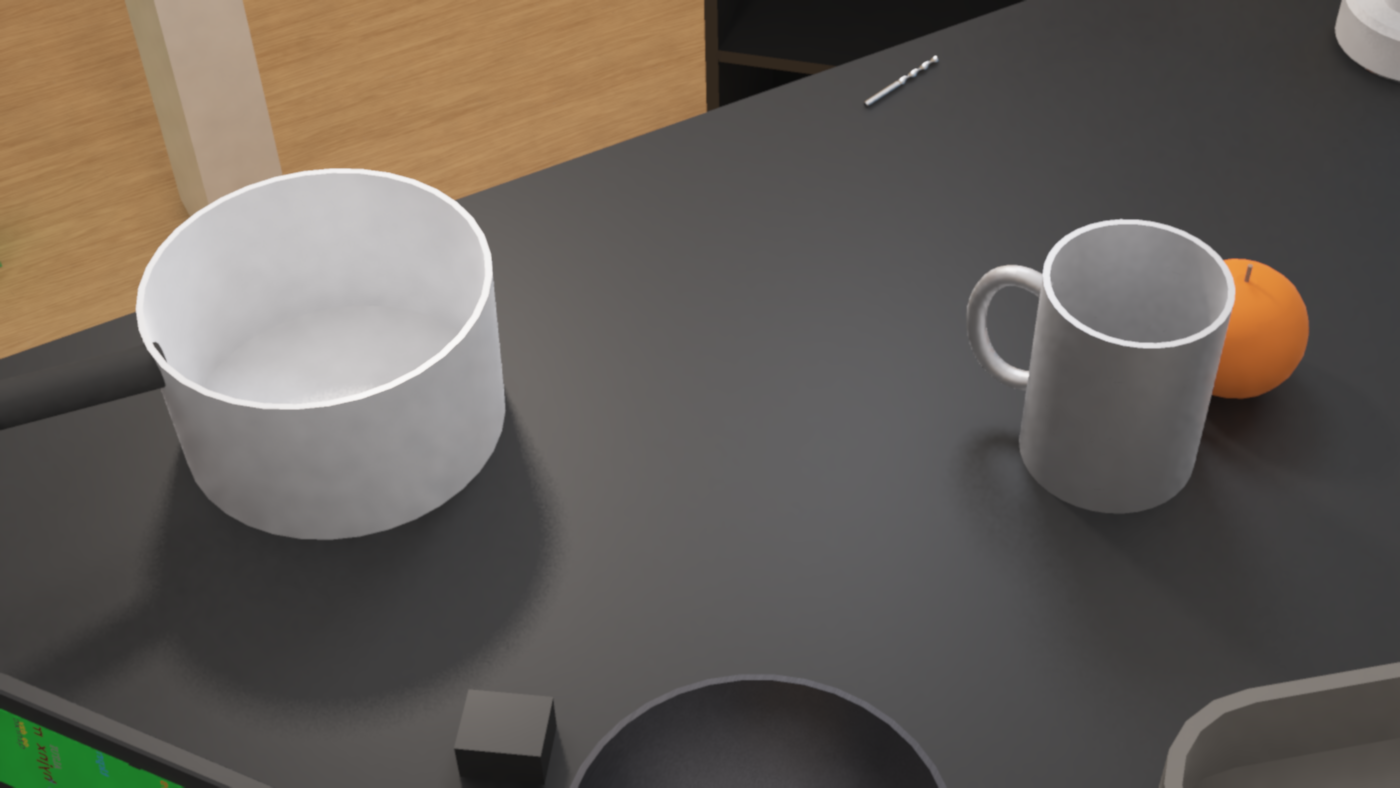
Query: What's the z-distance of the pot at x=311, y=332 from the camera?
(a) 82.1 inches (b) 40.6 inches (c) 20.1 inches
Result: (b)
Query: what depth is the mug at x=1109, y=390 at
(a) 93.3 inches (b) 34.6 inches (c) 56.8 inches (d) 153.3 inches
Result: (b)
Query: Is the block at x=506, y=737 more than 60 inches from where the picture was taken?
(a) No (b) Yes
Result: (a)
Query: Which object has the greater depth, the surface at x=892, y=21 or the surface at x=960, y=458?
(a) the surface at x=960, y=458 (b) the surface at x=892, y=21
Result: (b)
Query: What's the straight distance from the surface at x=185, y=423 over to the mug at x=1109, y=390?
(a) 17.0 inches (b) 27.7 inches (c) 72.8 inches (d) 44.9 inches
Result: (a)
Query: Camera distance of the surface at x=363, y=192?
(a) 370.5 inches (b) 174.9 inches (c) 39.0 inches (d) 82.6 inches
Result: (c)
Query: How far off is the surface at x=185, y=423 from whoever took this picture?
(a) 72.2 inches (b) 145.4 inches (c) 35.9 inches (d) 292.7 inches
Result: (c)
